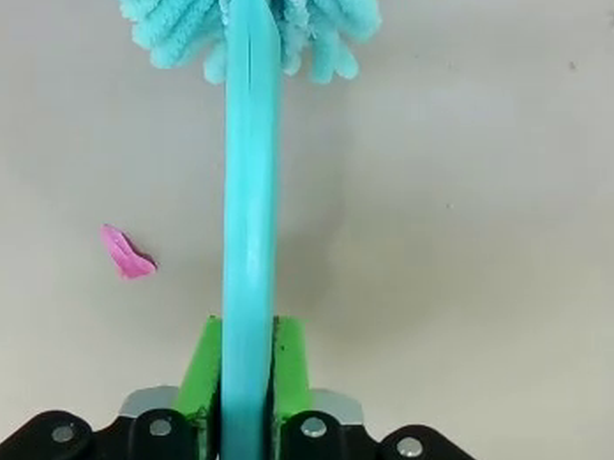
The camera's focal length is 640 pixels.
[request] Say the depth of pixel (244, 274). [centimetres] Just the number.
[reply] 11.9
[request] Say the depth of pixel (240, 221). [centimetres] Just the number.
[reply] 12.0
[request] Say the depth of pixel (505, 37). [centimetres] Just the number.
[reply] 21.7
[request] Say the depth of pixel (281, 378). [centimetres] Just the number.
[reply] 12.2
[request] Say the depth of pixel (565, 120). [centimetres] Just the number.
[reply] 22.5
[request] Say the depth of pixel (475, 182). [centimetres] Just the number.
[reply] 23.1
